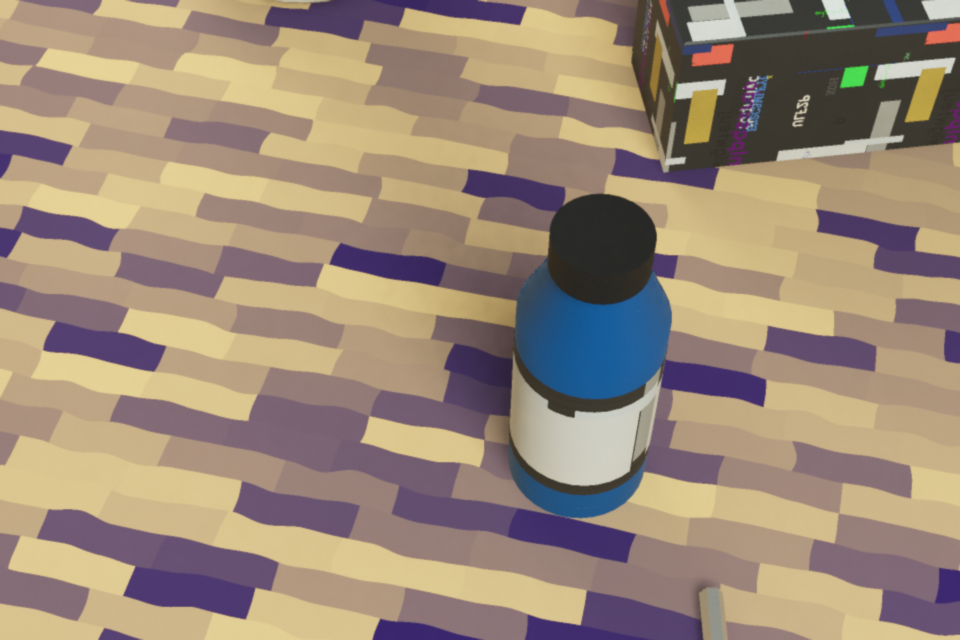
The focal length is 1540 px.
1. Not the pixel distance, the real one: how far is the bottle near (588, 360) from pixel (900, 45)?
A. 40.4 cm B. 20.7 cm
B
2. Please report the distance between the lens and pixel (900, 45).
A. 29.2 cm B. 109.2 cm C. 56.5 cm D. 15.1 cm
C
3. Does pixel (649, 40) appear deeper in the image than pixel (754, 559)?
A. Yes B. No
A
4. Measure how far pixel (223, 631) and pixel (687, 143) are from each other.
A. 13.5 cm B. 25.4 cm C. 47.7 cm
B
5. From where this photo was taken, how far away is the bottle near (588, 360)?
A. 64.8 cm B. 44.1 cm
B
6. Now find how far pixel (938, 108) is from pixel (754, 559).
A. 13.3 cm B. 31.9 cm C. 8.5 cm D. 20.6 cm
D
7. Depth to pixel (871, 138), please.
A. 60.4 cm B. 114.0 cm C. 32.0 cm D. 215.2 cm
A
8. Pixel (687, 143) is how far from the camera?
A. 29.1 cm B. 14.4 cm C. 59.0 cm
C
